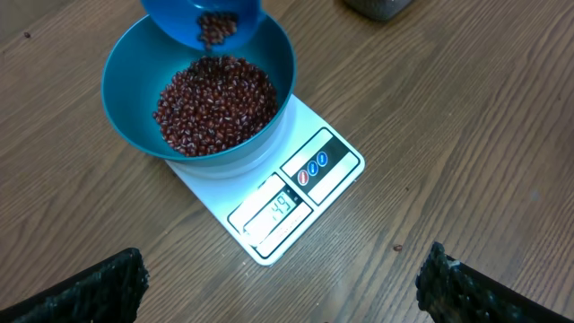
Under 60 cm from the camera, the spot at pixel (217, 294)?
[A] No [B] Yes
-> B
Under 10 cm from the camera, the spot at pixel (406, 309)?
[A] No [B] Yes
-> A
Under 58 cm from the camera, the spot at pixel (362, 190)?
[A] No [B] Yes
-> B
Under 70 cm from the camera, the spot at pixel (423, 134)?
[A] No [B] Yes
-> B
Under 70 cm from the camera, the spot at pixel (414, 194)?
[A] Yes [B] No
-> A
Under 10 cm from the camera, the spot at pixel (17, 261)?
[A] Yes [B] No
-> B
